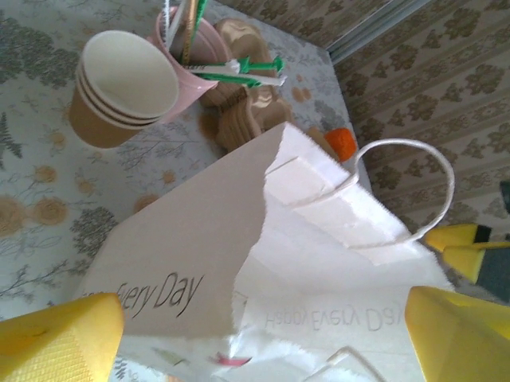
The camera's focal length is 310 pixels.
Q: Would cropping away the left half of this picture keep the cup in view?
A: no
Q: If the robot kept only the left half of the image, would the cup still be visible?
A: yes
